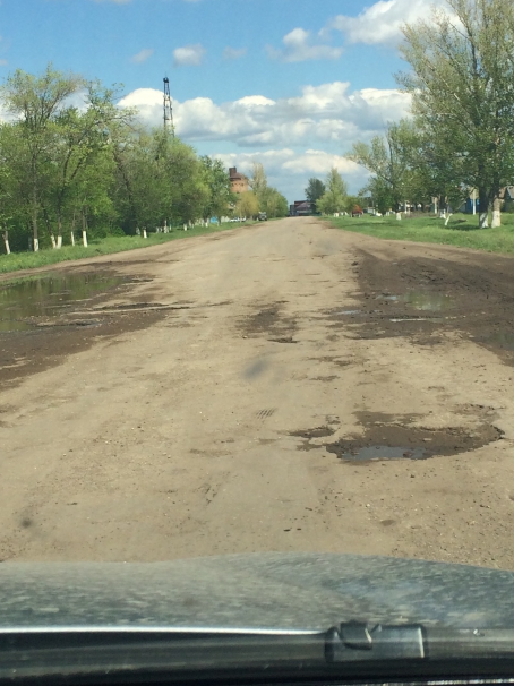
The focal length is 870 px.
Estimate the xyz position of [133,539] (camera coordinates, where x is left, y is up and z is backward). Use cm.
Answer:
(66, -104, -469)

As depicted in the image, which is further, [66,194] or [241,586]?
[66,194]

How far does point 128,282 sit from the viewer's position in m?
23.2

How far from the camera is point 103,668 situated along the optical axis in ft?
6.02

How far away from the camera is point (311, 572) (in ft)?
9.14

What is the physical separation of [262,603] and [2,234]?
56352 millimetres

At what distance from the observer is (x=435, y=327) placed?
1183 cm

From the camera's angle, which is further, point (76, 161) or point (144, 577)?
point (76, 161)

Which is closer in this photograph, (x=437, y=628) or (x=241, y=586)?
(x=437, y=628)

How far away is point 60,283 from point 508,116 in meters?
25.2

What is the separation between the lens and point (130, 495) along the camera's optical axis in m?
5.45

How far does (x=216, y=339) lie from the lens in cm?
1185

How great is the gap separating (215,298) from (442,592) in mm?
15155

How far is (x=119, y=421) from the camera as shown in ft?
24.3

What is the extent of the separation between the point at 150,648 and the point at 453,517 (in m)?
3.19

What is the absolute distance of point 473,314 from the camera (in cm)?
1292

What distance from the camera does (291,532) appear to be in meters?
4.66

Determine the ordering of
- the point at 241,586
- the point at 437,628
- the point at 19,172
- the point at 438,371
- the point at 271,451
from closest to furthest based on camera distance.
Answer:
the point at 437,628 → the point at 241,586 → the point at 271,451 → the point at 438,371 → the point at 19,172

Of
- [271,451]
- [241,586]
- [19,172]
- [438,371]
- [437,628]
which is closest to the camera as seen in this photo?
[437,628]

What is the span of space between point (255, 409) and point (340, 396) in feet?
2.73

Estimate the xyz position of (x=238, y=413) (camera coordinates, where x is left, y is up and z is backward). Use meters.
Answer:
(0.16, -0.60, -7.47)

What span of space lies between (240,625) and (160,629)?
0.59ft

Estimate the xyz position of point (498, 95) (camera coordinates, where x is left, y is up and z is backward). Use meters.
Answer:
(-11.34, 11.60, -40.60)
